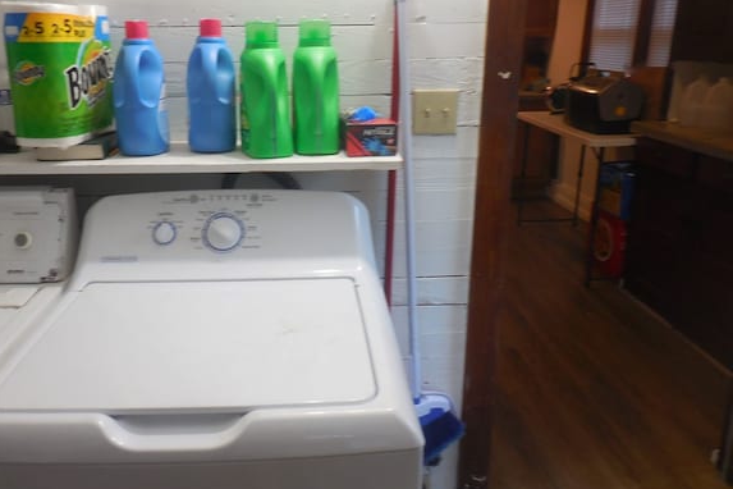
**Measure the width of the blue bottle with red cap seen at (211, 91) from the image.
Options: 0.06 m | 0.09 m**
0.09 m

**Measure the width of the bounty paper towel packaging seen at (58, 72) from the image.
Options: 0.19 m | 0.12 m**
0.19 m

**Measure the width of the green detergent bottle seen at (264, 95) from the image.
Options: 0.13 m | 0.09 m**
0.09 m

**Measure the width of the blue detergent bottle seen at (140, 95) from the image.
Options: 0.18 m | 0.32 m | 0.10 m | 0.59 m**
0.10 m

